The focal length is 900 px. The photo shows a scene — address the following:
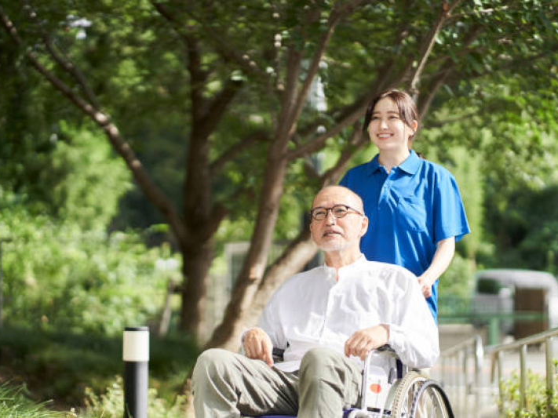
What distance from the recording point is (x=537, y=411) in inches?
217

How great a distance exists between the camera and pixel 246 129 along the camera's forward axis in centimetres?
1118

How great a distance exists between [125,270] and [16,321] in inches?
95.9

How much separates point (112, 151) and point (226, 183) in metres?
4.50

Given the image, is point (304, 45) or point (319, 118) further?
point (319, 118)

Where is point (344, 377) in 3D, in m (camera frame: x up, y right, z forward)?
(-0.64, 0.25, 3.41)

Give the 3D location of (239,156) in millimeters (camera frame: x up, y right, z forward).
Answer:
(644, -481, 11008)

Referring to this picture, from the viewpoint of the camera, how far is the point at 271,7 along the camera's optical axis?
670 cm

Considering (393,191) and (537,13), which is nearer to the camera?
(393,191)

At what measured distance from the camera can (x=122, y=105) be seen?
37.2 feet

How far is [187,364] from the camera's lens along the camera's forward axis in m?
8.76

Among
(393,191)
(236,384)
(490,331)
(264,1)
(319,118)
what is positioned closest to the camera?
(236,384)

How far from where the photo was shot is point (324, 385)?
3332 mm

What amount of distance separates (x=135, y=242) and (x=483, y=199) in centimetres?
1936

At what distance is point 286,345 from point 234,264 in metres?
10.1

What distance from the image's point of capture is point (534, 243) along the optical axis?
34219 millimetres

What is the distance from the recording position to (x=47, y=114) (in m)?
10.1

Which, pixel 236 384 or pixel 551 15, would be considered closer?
pixel 236 384

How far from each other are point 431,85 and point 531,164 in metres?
4.15

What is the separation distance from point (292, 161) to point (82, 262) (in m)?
6.63

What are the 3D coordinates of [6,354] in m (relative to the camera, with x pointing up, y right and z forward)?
(-1.42, -2.66, 8.79)

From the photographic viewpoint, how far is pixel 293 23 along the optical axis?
616cm

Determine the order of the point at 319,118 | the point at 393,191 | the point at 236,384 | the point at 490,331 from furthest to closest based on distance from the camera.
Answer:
1. the point at 490,331
2. the point at 319,118
3. the point at 393,191
4. the point at 236,384
